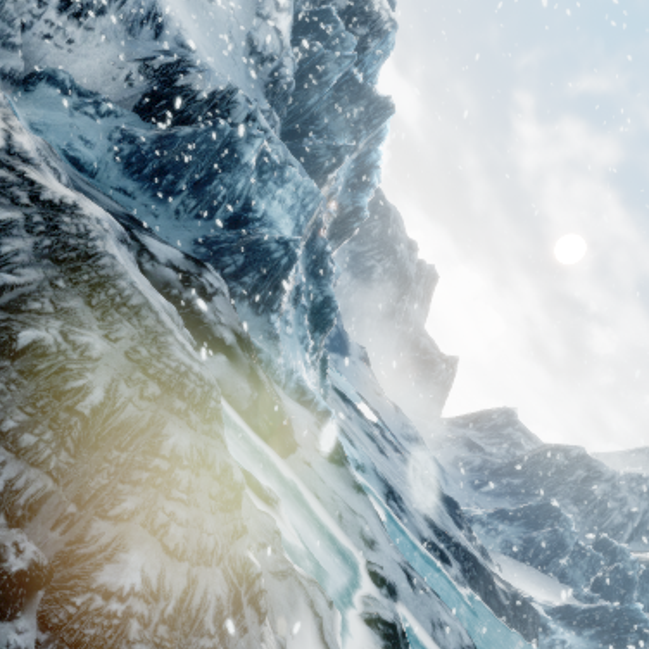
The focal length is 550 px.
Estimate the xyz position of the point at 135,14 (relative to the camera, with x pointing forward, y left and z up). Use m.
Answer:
(18.63, 5.62, 9.09)

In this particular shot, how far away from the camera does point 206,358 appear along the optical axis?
10.8 metres

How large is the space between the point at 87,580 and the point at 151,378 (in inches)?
57.0

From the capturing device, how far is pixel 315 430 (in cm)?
1304

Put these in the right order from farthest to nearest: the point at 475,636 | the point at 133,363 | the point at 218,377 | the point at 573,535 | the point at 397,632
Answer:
the point at 573,535, the point at 475,636, the point at 218,377, the point at 397,632, the point at 133,363

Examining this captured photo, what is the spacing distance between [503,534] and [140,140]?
39.1 m

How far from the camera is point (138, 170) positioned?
1633 centimetres

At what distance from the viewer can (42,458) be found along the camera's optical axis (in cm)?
313

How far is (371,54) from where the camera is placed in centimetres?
3832

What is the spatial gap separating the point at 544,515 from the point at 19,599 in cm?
4935

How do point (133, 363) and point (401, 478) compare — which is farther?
point (401, 478)

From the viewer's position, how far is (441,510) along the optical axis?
31.7m

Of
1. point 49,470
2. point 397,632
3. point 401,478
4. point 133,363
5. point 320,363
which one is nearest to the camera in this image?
point 49,470

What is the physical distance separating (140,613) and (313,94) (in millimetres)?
34513

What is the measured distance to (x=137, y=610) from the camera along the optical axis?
2.98m

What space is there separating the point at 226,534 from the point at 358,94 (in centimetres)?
3575

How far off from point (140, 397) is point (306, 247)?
17.4 meters

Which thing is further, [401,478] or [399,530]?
[401,478]

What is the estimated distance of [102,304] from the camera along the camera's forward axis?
165 inches

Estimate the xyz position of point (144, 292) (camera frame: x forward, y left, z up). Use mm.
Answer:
(4569, 1422, 210)

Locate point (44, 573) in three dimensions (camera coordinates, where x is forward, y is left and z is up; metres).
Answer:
(2.82, 1.47, -1.32)

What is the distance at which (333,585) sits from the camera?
850 centimetres

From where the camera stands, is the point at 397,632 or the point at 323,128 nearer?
the point at 397,632
